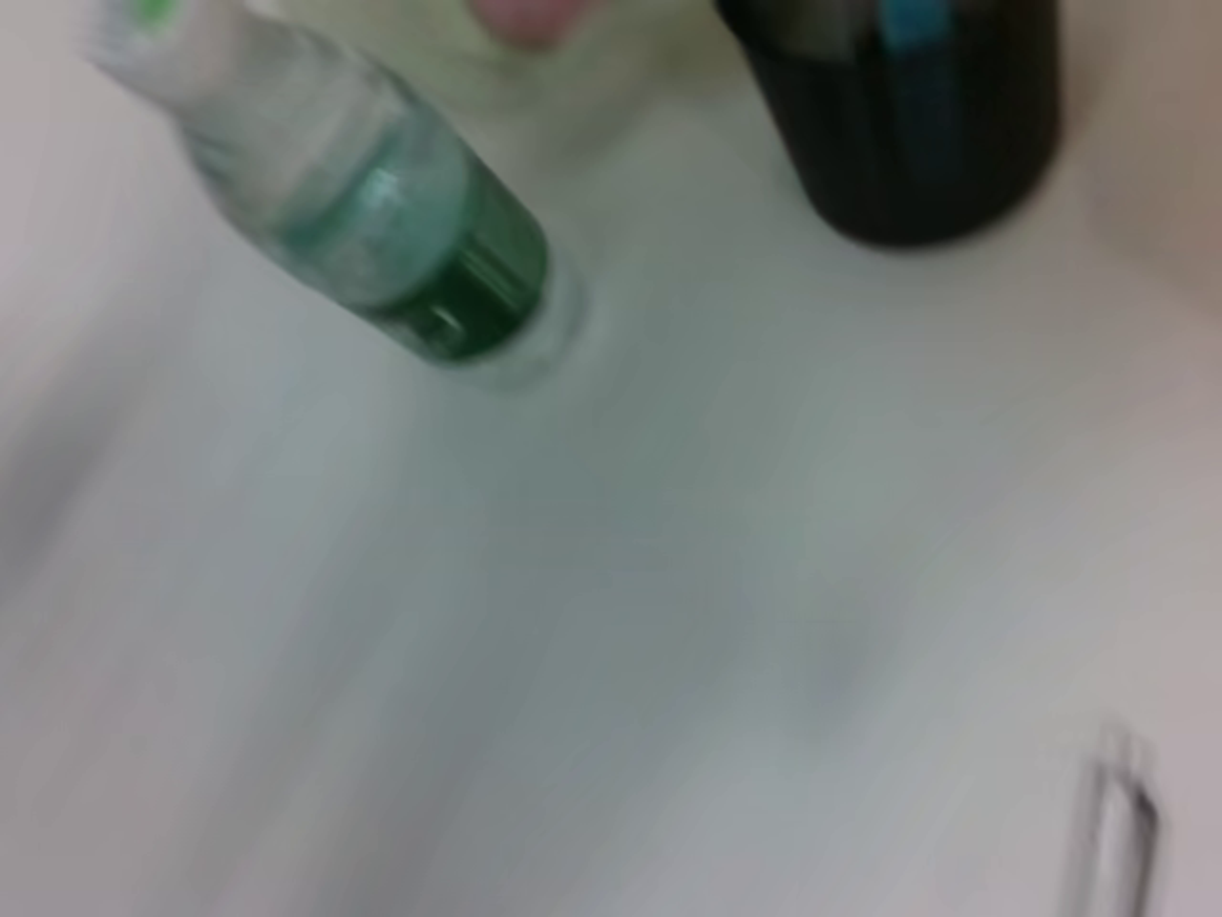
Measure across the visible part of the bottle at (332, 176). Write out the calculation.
Real size ≈ 5.7 cm
Endpoints: (265, 252), (410, 90)
Size in the image = √((410 - 265)² + (252 - 90)²) = 217 px
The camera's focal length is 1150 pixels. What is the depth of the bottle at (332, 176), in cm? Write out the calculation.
Distance = focal length · real size / size in the image = 1150 · 5.7 / 217 = 30.2 cm
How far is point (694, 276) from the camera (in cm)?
37.7
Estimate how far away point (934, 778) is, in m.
0.311
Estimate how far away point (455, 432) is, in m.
0.393
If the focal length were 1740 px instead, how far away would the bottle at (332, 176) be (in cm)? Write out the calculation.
Distance = focal length · real size / size in the image = 1740 · 5.7 / 217 = 45.7 cm
